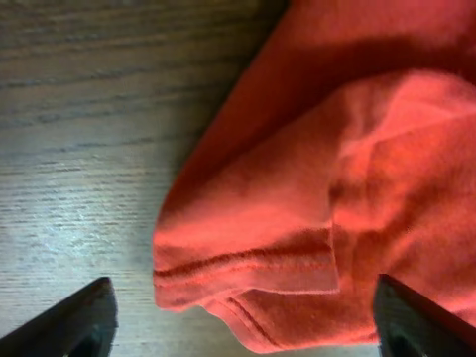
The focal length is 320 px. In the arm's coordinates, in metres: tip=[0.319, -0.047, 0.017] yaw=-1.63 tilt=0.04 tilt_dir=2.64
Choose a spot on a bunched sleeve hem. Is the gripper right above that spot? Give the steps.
Bunched sleeve hem: pixel (256, 268)
Going straight down, the gripper lands at: (245, 252)
Gap right in the image ≈ 0.003 m
Gap up in the image ≈ -0.006 m
Image right, in the arm's axes = (cos(yaw), sin(yaw)) = (cos(-1.63), sin(-1.63)) = (-0.059, -0.998)
Image up, in the arm's axes = (-sin(yaw), cos(yaw)) = (0.998, -0.059)
Move = gap right · image right + gap up · image up = 0.003 · (-0.059, -0.998) + (-0.006) · (0.998, -0.059) = (-0.006, -0.003) m
New position = tip + move = (0.319, -0.047) + (-0.006, -0.003) = (0.313, -0.050) m
Distance to move = √((-0.006)² + (-0.003)²) = 0.007 m
Lined up (within 0.02 m)? 0.007 < 0.02, so yes
